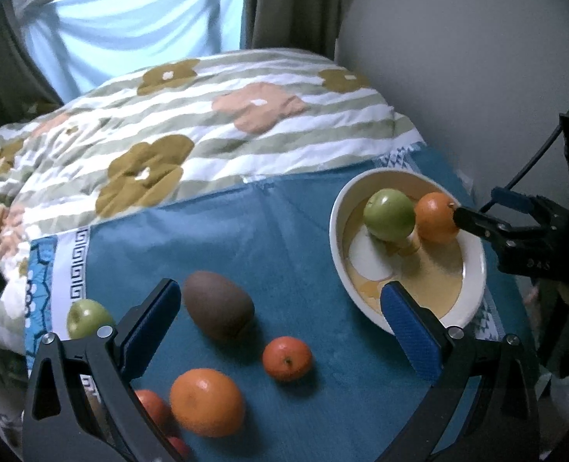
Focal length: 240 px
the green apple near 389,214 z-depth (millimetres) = 211
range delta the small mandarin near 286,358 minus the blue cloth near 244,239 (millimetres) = -77
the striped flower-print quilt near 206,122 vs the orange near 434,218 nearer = orange
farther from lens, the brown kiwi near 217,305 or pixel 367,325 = pixel 367,325
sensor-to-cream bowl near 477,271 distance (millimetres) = 206
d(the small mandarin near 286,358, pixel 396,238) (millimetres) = 153
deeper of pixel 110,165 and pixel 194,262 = pixel 110,165
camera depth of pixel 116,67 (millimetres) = 829
